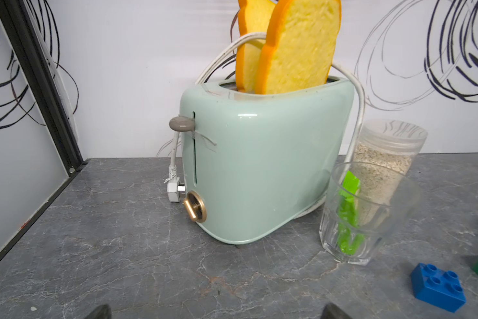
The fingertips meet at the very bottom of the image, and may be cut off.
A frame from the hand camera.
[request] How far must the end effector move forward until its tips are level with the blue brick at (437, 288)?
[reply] approximately 8.7 centimetres
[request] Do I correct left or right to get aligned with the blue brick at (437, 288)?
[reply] right
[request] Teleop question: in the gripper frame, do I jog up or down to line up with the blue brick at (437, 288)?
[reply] down
